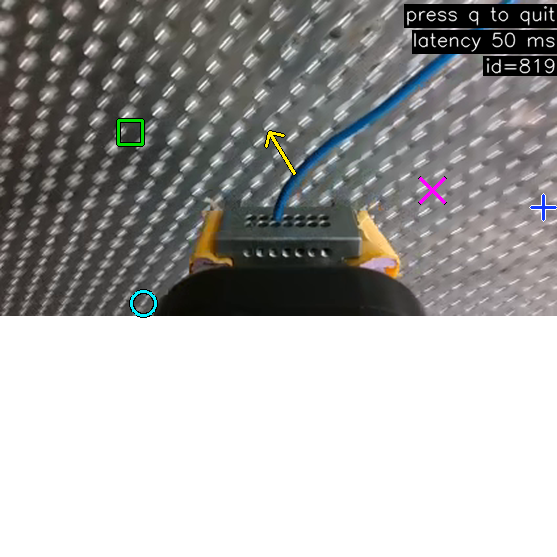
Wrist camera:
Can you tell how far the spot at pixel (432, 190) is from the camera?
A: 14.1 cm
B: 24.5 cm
B
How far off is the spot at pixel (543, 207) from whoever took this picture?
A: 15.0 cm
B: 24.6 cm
B
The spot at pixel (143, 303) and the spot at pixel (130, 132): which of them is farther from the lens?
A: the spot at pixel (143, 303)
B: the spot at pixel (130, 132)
A
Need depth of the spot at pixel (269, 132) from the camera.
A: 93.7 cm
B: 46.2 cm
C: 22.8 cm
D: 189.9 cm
C
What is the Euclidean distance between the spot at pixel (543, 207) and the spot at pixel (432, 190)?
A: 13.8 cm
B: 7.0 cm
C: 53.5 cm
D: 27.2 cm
B
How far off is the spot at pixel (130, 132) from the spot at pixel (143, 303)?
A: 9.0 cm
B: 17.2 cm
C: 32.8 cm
B
